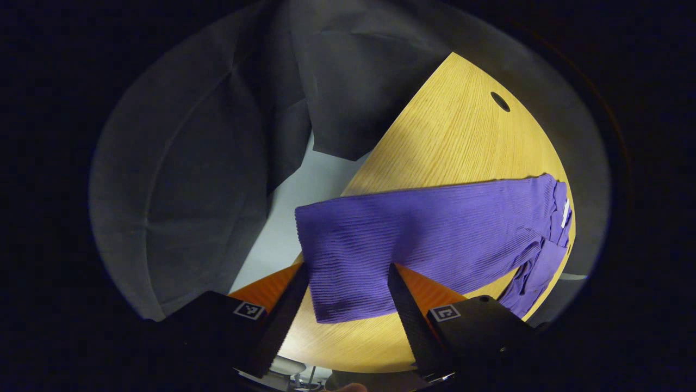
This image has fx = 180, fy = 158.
Looking at the wooden table near (457,136) and the point at (221,121), what sits nearer the lens is the wooden table near (457,136).
When the point at (290,156) and the purple ribbed garment near (429,234) are compared by camera distance, the farther is the point at (290,156).
From the viewpoint of this photo, the point at (482,185) is 0.147 m away.
Relative to the camera, the point at (455,111) sits at a depth of 0.156 m.
In this image, the depth of the point at (467,157) is roughly 0.153 m.
The point at (390,201) sits 0.137 m from the camera.
Measured in 3D, the distance from the wooden table near (457,136) to the purple ribbed garment near (429,234) is 0.125 m.
The estimated depth of the point at (398,270) from the camera is 0.122 m.
